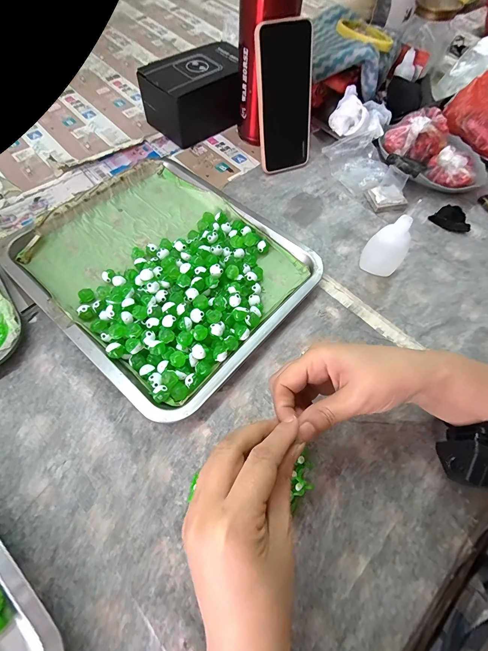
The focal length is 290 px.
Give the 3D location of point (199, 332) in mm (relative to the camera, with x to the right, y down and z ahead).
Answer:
(-45, 7, 294)

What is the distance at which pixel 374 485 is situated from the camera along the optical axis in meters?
0.257

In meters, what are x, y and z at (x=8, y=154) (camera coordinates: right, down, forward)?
(-0.359, -0.261, 0.446)

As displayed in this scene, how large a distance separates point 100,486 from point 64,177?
42.1 centimetres

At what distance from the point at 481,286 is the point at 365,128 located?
29.2 centimetres

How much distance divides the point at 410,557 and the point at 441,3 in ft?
2.600

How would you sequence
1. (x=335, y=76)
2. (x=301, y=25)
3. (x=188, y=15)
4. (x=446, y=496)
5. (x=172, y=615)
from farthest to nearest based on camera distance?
(x=188, y=15)
(x=335, y=76)
(x=301, y=25)
(x=446, y=496)
(x=172, y=615)

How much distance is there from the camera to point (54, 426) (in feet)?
0.888

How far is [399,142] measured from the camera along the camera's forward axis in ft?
1.437

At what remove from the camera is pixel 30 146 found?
45.7 centimetres

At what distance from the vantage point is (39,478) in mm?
252

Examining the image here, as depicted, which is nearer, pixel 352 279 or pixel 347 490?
pixel 347 490

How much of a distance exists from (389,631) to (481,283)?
1.198 feet

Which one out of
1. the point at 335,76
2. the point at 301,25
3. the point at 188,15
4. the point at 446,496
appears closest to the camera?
the point at 446,496

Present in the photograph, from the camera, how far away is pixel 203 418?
0.920 ft

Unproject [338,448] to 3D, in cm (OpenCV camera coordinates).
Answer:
(8.7, 11.3, 27.0)

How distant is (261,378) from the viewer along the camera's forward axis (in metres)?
0.299

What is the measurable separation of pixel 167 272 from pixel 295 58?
0.324 meters

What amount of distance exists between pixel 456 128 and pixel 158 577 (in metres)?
0.674

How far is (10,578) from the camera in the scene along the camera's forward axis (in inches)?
7.96

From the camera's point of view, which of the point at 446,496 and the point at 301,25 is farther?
the point at 301,25

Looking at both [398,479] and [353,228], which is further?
[353,228]

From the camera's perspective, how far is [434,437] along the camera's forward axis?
27.4 centimetres
